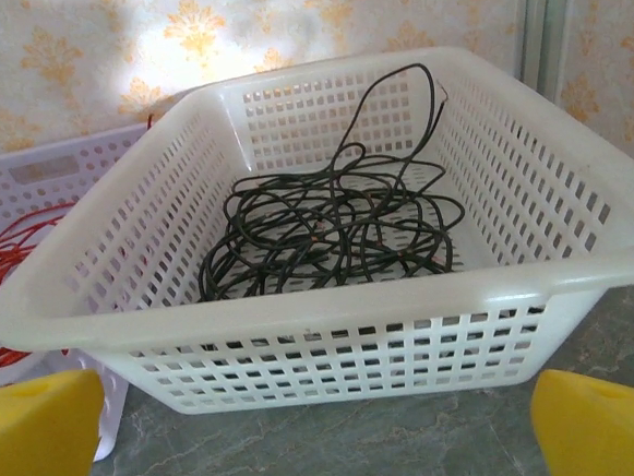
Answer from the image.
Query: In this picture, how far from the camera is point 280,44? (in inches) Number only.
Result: 17.1
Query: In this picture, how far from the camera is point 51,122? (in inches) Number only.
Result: 17.5
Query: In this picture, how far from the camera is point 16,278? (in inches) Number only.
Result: 7.0
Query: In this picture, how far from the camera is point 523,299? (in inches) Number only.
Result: 5.2
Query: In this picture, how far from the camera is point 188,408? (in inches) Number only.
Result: 8.7
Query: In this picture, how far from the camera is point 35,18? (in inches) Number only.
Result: 15.5
